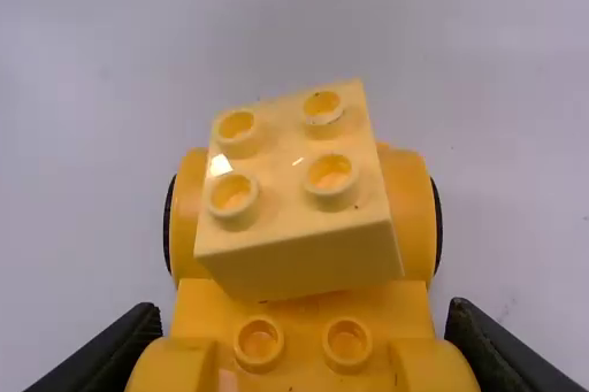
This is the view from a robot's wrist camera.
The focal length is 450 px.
**Question:** Which half of a non-mirrored copy of this photo contains the black wheel near (167, 213), left or right?
a: right
b: left
**Answer:** b

**Question:** If the camera image were flipped horizontally, on which side of the black wheel near (167, 213) would the pale yellow block near (288, 230) appear, left or right?
a: left
b: right
**Answer:** a

